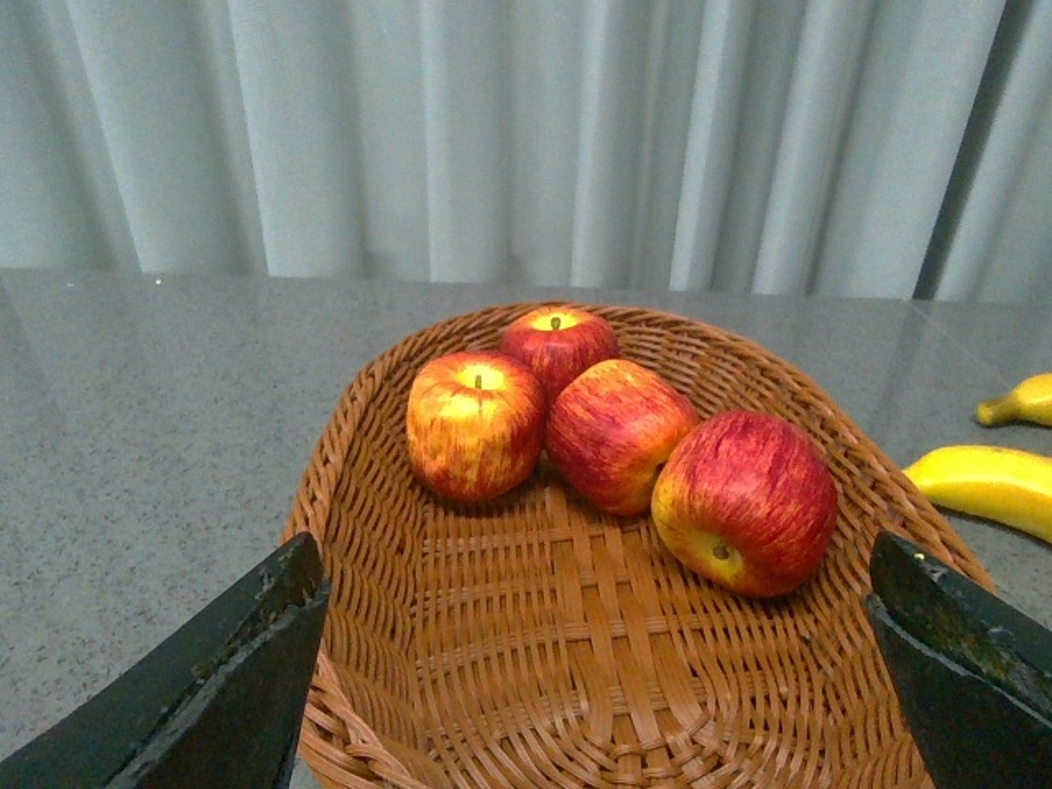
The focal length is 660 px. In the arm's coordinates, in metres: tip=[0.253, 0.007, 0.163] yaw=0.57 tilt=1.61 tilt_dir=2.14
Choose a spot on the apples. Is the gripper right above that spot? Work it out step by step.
Apples: pixel (750, 500)
Going straight down, the gripper lands: below the image
Gap right in the image ≈ 0.075 m
Gap up in the image ≈ 0.111 m
Image right, in the arm's axes = (cos(yaw), sin(yaw)) = (cos(0.57), sin(0.57)) = (0.842, 0.540)
Image up, in the arm's axes = (-sin(yaw), cos(yaw)) = (-0.540, 0.842)
Move = gap right × image right + gap up × image up = 0.075 × (0.842, 0.540) + 0.111 × (-0.540, 0.842) = (0.003, 0.134) m
Goal = tip + move = (0.253, 0.007) + (0.003, 0.134) = (0.256, 0.141) m
Length of the move = √(0.003² + 0.134²) = 0.134 m
Lined up (within 0.02 m)? 0.134 ≥ 0.02, so no
